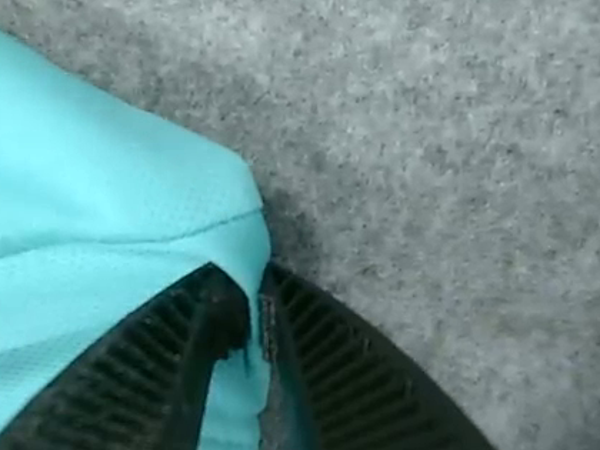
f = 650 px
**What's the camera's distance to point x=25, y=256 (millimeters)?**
127

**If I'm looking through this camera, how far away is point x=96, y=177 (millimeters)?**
120

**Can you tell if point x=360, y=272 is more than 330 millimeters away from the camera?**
No.

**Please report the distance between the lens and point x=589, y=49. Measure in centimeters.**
12.9

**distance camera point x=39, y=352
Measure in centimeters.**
12.9

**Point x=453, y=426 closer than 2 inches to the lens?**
No.

